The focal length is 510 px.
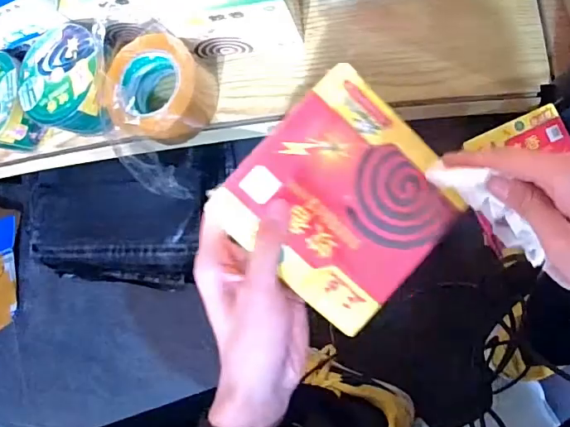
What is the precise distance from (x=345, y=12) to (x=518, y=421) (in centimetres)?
59.6

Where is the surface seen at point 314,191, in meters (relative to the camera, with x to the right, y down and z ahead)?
(0.019, -0.014, 0.337)

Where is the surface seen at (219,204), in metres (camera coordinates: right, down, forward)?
(-0.043, -0.006, 0.330)

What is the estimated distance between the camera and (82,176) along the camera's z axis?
0.831 metres

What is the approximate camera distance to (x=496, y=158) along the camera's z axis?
0.948 ft

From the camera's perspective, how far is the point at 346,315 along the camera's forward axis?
340 millimetres

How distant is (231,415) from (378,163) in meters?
0.193

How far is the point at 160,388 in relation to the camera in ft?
2.694

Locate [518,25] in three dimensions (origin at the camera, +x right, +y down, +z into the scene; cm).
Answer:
(29.5, -24.7, 58.0)

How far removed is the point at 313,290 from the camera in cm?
33.6

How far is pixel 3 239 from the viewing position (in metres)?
0.814

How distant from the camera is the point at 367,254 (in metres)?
0.342

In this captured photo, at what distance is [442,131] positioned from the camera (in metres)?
0.644

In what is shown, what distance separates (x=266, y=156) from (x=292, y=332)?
11.6 cm

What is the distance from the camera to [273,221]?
0.326 metres

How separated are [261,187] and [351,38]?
378 millimetres
